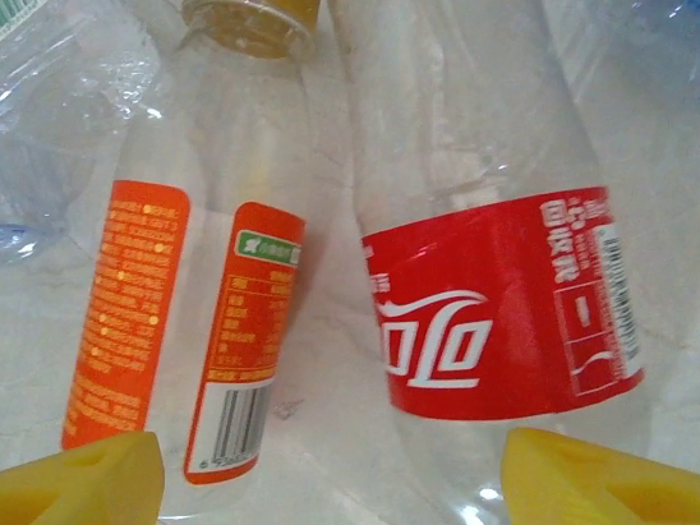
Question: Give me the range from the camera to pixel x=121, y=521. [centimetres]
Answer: 7.4cm

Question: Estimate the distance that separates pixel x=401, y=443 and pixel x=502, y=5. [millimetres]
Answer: 149mm

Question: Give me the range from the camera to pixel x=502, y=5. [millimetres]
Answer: 165mm

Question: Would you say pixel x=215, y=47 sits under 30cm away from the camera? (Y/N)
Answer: Y

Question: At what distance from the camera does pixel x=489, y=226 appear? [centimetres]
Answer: 10.8cm

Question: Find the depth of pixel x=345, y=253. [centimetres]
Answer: 17.5cm

